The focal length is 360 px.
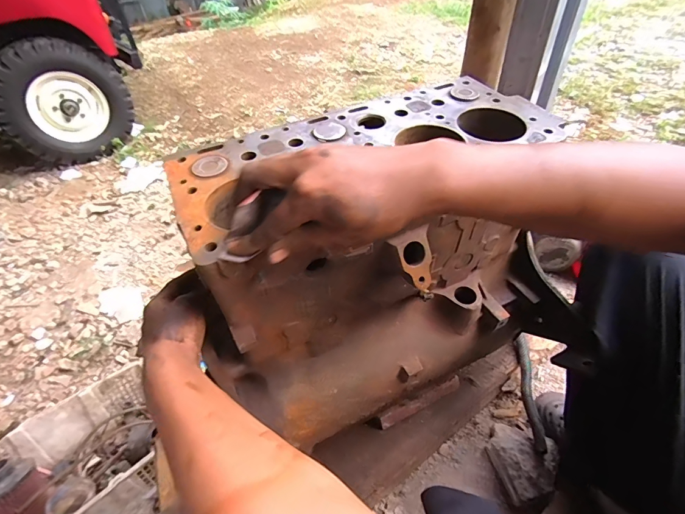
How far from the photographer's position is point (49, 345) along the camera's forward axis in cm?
144.7

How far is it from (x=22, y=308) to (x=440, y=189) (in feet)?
6.534

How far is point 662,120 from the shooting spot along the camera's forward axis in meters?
1.673

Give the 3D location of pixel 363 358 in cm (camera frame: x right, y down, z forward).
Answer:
(3.0, 14.6, 51.6)

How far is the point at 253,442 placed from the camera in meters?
0.249

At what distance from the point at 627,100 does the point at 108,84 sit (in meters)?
2.964

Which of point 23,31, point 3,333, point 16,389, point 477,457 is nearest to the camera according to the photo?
point 477,457

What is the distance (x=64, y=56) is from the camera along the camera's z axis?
1.961 metres

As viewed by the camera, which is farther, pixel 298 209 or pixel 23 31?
pixel 23 31

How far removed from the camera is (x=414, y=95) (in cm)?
46.9

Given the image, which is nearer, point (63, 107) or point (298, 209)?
point (298, 209)

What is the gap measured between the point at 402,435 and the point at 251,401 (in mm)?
313

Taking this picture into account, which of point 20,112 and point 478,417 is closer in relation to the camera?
point 478,417

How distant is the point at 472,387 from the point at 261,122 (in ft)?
7.869

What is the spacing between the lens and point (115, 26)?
2073mm

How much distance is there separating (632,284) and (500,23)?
1.740ft

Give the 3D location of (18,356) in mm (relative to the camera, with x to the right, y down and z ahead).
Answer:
(-1271, 391, 1410)

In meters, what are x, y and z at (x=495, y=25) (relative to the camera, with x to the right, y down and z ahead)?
(0.292, -0.442, 0.685)

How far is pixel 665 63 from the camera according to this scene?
1.994 m

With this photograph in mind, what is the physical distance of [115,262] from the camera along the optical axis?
5.744ft

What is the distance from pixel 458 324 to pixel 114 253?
1827 millimetres

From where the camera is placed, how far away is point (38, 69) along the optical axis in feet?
6.299

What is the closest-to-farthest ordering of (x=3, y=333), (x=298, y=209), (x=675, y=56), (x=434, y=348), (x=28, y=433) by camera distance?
(x=298, y=209)
(x=434, y=348)
(x=28, y=433)
(x=3, y=333)
(x=675, y=56)
